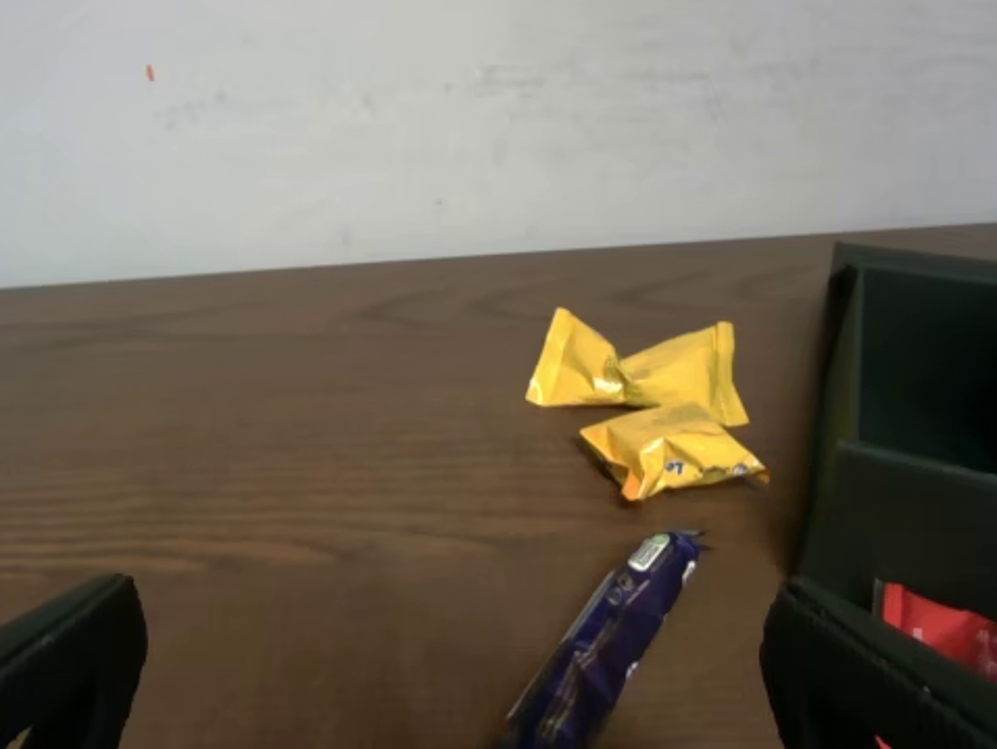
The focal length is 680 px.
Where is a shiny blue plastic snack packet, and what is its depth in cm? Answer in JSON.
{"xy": [564, 706], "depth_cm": 21.5}
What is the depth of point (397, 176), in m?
0.574
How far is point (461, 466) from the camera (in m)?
0.366
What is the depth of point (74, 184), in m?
0.568
